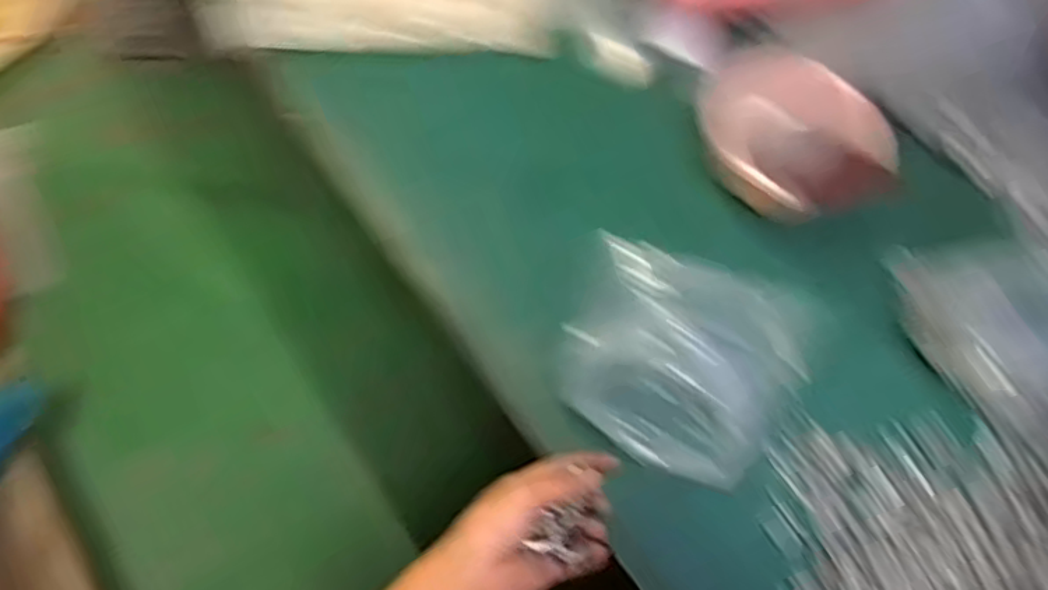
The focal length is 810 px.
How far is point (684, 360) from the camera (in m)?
0.697
